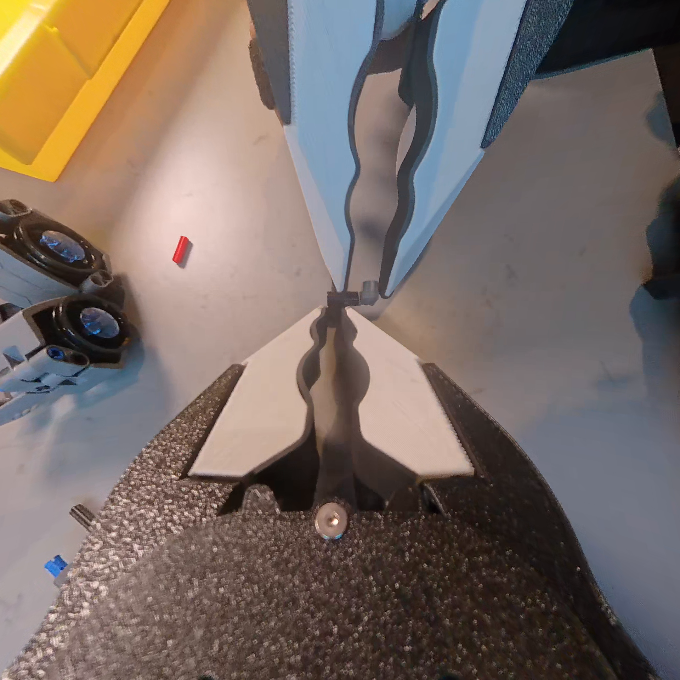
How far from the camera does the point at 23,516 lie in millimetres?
136

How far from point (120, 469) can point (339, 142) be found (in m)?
0.17

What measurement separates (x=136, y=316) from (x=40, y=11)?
14.8 cm

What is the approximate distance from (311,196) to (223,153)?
11.7cm

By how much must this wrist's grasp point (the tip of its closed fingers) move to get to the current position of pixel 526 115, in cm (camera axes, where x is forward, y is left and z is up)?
(2.8, -11.8, 12.8)

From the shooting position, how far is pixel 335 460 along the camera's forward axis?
5.46 inches

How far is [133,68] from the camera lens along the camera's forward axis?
197mm

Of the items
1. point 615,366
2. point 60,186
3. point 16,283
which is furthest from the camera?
point 60,186

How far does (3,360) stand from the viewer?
10.8 cm

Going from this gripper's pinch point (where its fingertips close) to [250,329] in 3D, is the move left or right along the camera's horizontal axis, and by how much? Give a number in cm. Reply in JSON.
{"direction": "left", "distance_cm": 4.9}

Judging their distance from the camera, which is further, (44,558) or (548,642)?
(44,558)

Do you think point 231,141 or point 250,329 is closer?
point 250,329

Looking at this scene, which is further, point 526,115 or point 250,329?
point 526,115

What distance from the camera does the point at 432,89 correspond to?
89 millimetres

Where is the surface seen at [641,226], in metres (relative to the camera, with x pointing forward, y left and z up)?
(0.162, -0.171, 0.064)

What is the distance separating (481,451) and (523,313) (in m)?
0.11

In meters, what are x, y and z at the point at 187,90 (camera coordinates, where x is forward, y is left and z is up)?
(0.192, 0.102, 0.168)

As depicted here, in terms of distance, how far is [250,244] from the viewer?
0.17m

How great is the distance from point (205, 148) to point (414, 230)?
0.16 metres

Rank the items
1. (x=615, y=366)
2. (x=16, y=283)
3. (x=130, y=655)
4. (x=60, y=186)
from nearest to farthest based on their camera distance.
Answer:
(x=130, y=655), (x=16, y=283), (x=615, y=366), (x=60, y=186)

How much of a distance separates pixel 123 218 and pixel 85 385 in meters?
0.10

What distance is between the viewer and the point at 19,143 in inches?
5.58

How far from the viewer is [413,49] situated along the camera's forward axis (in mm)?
94

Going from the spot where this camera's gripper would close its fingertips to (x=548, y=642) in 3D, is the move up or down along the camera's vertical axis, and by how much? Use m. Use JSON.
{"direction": "down", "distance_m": 0.056}

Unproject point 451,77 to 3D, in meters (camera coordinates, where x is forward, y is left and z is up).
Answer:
(0.088, -0.034, 0.081)

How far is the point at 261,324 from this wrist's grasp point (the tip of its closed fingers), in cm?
4.3

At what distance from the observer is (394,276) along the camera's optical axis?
0.12 m
